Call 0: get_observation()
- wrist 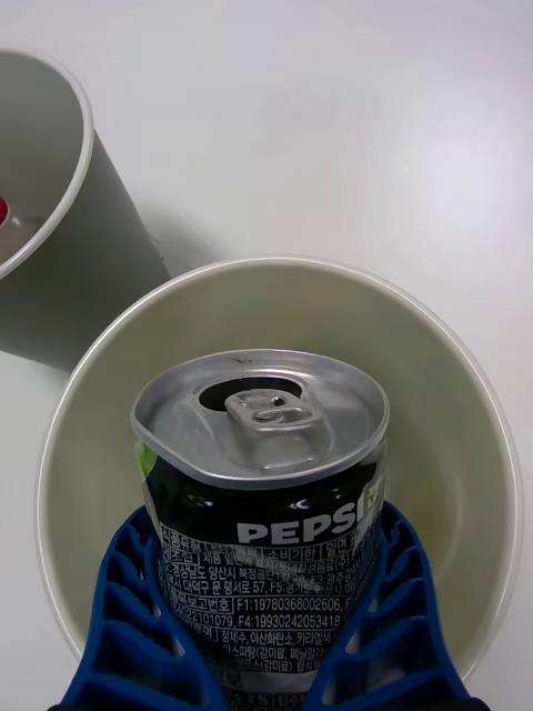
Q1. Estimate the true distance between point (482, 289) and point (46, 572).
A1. 42.5 cm.

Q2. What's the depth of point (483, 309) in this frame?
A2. 42.1 cm.

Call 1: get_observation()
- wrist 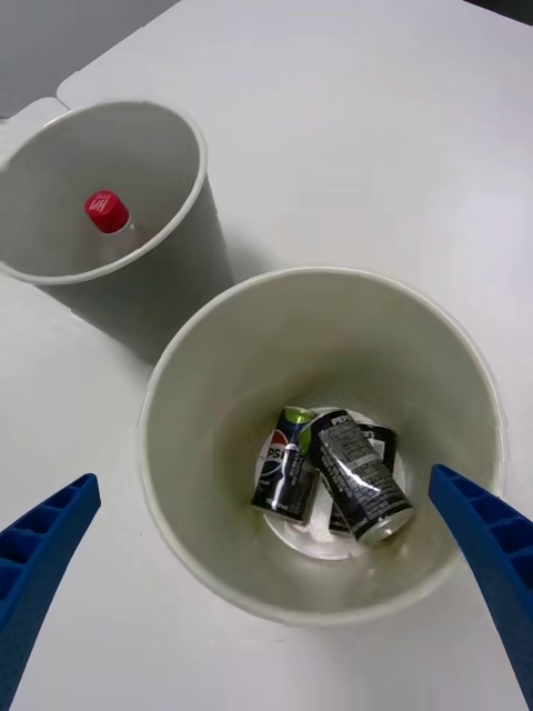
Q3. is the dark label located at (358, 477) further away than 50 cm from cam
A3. Nope.

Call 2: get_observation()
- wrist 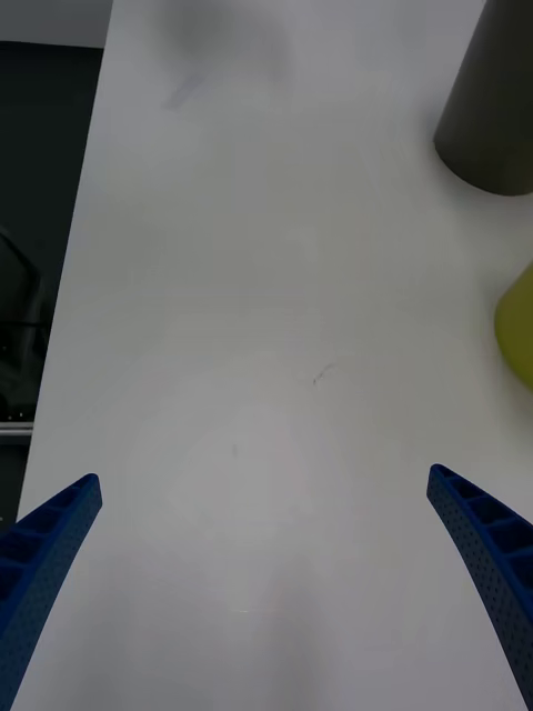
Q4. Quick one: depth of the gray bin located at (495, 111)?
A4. 45.6 cm.

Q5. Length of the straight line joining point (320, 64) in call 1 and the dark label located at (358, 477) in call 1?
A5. 68.8 cm.

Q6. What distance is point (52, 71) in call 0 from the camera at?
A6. 29.2 cm.

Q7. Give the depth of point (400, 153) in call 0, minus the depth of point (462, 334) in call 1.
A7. 24.3 cm.

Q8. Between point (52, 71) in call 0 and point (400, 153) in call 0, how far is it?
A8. 36.0 cm.

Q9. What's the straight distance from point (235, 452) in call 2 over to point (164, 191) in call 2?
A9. 28.8 cm.

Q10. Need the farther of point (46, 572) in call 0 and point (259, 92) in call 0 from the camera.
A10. Point (259, 92) in call 0.

